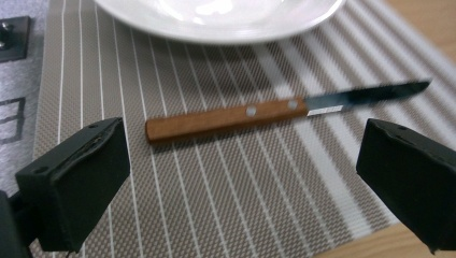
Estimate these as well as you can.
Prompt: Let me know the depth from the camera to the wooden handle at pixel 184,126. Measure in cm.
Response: 13.2 cm

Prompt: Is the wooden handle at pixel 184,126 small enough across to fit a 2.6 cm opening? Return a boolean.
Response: true

